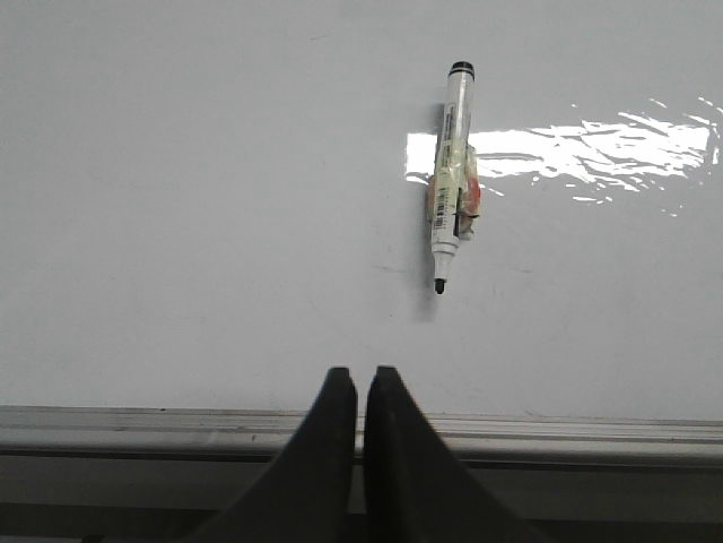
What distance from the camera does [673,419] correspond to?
0.286 metres

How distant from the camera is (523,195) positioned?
12.79 inches

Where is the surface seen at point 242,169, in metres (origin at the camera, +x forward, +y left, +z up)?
(0.333, 0.072, 0.048)

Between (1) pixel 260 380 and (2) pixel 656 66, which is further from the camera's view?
(2) pixel 656 66

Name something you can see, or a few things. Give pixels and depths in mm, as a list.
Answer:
- white marker [451, 182]: 300 mm
- whiteboard [205, 204]: 325 mm

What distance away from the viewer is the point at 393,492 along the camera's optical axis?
0.072 metres

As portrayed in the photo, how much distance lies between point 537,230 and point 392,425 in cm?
25.1

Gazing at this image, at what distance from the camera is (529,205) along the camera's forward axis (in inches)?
12.71

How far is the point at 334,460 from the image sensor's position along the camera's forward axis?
7.8 centimetres

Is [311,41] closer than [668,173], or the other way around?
[668,173]

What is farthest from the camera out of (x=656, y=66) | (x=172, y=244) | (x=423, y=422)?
(x=656, y=66)

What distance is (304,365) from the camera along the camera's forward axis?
29.5 centimetres

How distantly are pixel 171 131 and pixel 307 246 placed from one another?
0.372ft

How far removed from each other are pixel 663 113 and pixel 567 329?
151mm

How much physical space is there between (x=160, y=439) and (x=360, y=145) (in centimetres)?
19.5

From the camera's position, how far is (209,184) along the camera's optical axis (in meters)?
0.330

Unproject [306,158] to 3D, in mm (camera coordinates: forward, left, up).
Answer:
(335, 34, 54)

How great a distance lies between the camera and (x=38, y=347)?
300 mm
